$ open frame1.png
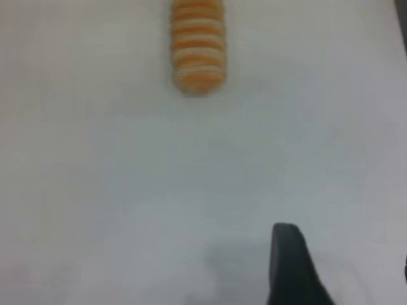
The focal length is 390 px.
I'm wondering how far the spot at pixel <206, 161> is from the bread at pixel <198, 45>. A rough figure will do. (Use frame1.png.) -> approx 0.13 m
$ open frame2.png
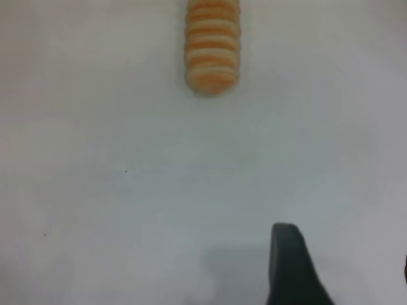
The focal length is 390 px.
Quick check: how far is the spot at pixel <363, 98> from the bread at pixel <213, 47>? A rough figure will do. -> About 0.19 m apart.
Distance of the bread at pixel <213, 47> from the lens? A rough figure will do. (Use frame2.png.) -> The bread at pixel <213, 47> sits about 0.43 m away.
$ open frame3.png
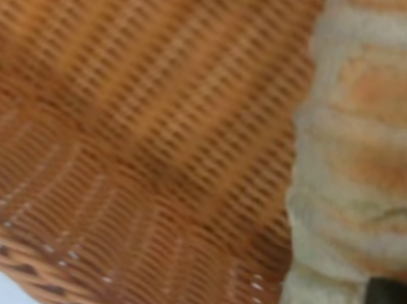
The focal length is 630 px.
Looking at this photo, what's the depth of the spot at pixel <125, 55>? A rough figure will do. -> The spot at pixel <125, 55> sits about 0.29 m away.
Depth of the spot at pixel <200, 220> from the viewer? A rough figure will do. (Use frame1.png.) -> Around 0.41 m.
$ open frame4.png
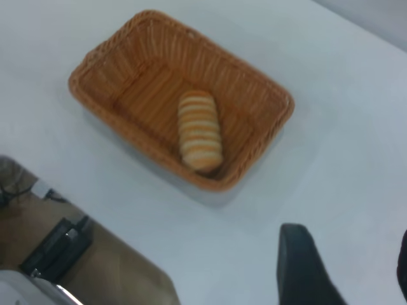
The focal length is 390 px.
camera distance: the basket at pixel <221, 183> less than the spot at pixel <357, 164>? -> Yes.
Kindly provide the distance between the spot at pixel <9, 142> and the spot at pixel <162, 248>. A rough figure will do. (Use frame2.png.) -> Best guess: 0.20 m.
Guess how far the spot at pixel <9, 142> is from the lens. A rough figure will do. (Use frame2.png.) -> The camera is 0.42 m from the spot at pixel <9, 142>.
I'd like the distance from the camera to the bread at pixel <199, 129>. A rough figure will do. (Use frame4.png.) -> Roughly 0.57 m from the viewpoint.
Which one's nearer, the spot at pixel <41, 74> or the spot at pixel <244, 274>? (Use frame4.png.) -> Pretty sure it's the spot at pixel <244, 274>.
